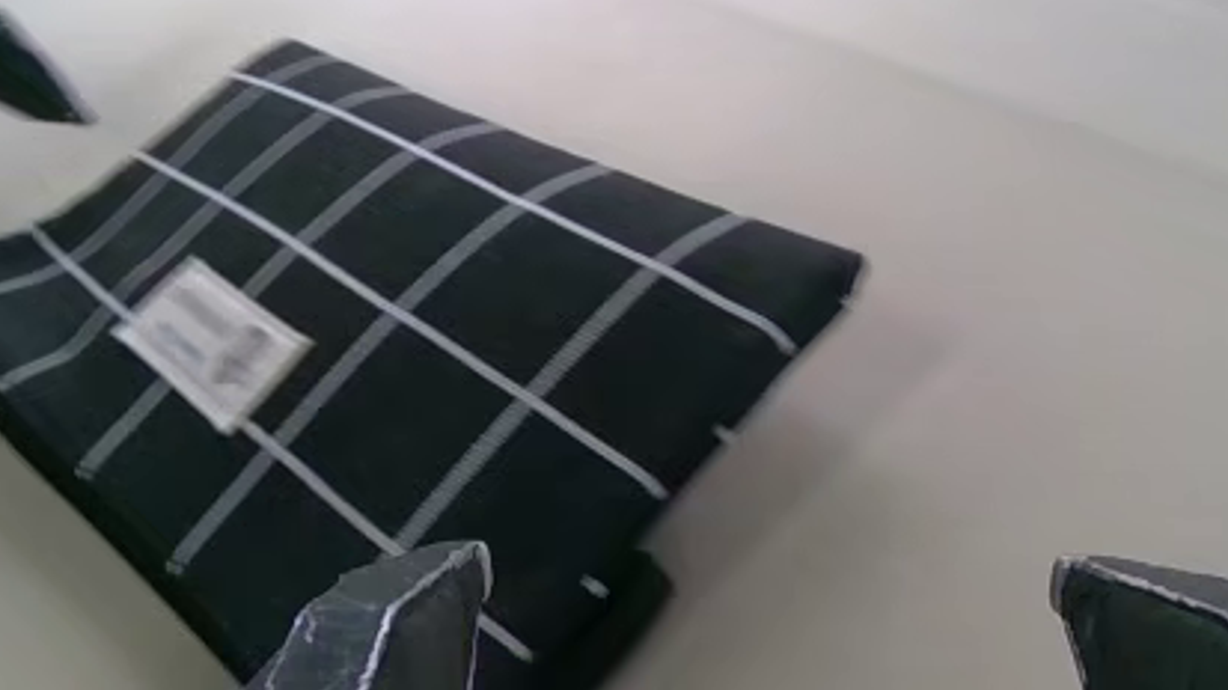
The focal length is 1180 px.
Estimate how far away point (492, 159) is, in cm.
24.8
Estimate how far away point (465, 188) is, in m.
0.242
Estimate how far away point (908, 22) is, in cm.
26.4
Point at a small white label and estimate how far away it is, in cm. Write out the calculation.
Pixel: (200, 334)
Endpoints: (171, 386), (248, 300)
Apparent span = sqrt((248 - 171)**2 + (386 - 300)**2) = 115 px
True span ~ 2.4 cm
Depth = focal length * true span / apparent span = 1180 * 2.4 / 115 = 24.6 cm
